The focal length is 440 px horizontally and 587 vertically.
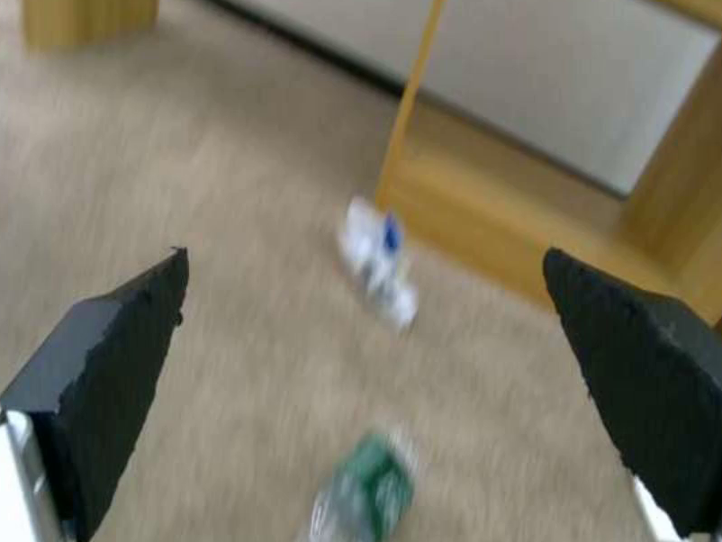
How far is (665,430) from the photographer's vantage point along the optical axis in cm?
8.9

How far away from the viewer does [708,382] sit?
3.15 inches

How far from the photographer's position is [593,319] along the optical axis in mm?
109

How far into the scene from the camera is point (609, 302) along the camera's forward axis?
0.342 feet

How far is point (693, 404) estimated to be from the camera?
83 mm

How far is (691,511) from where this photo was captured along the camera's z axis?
0.084 meters
